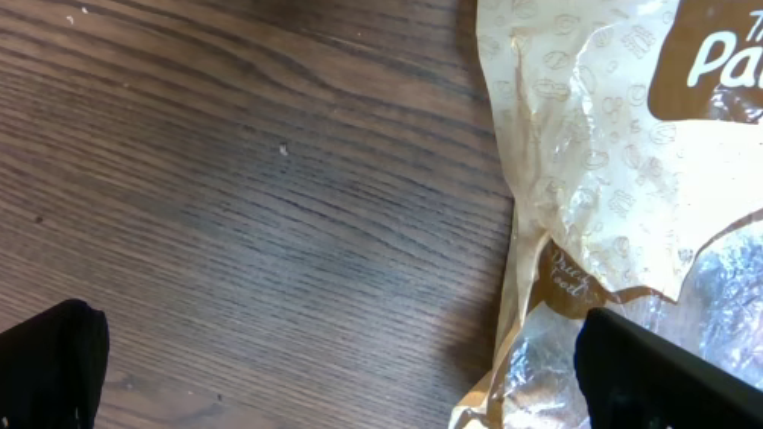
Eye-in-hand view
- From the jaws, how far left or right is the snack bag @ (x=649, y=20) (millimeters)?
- right by 72mm
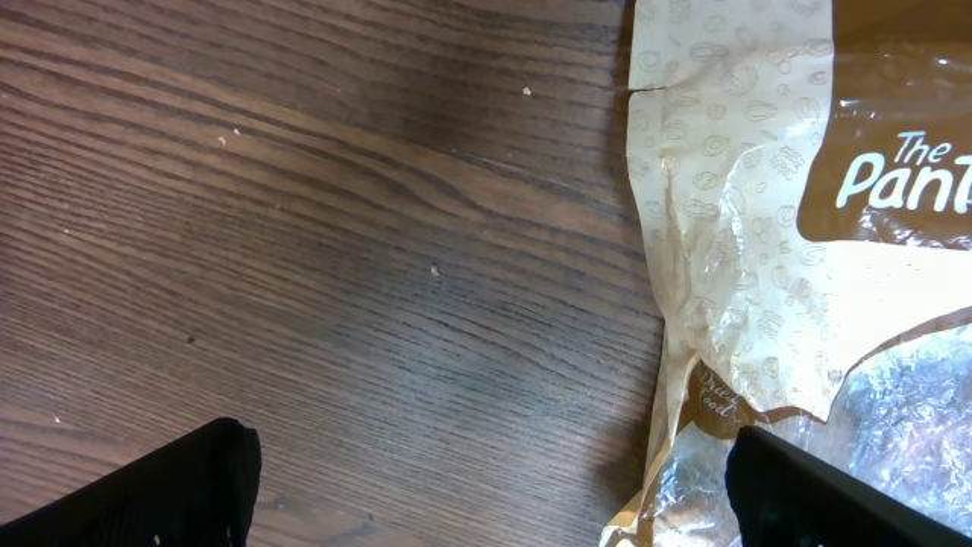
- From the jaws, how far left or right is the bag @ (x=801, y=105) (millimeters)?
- right by 71mm
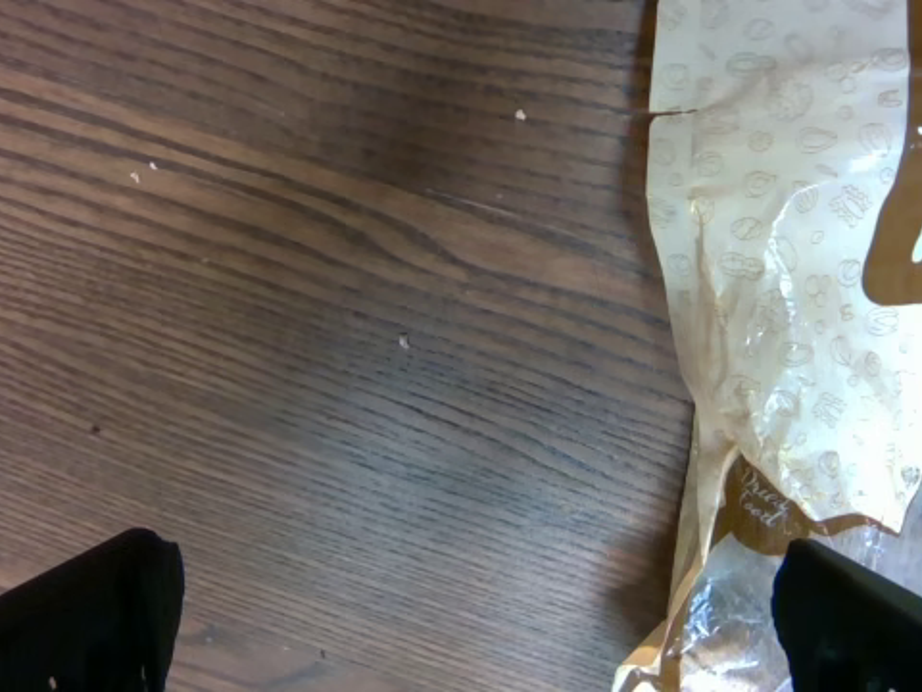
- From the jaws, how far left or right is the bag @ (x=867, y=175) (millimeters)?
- right by 73mm
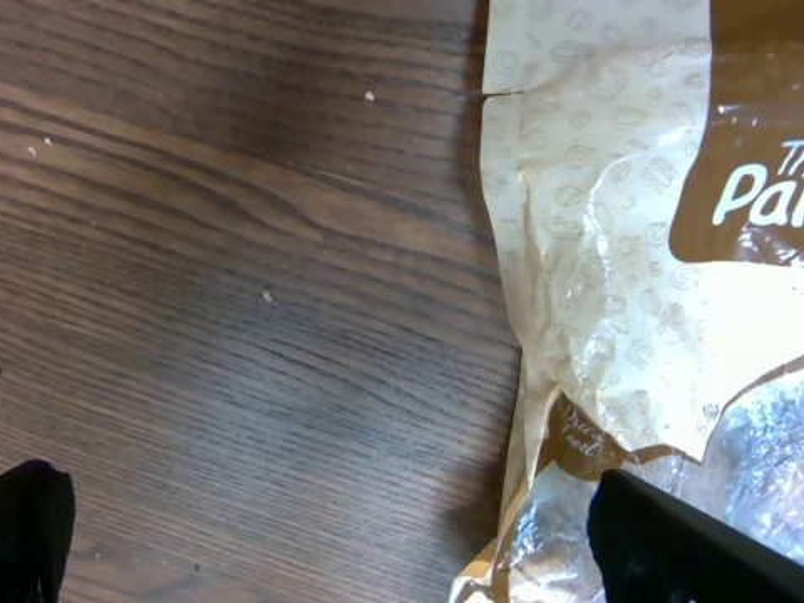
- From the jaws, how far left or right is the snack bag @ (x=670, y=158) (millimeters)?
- right by 73mm
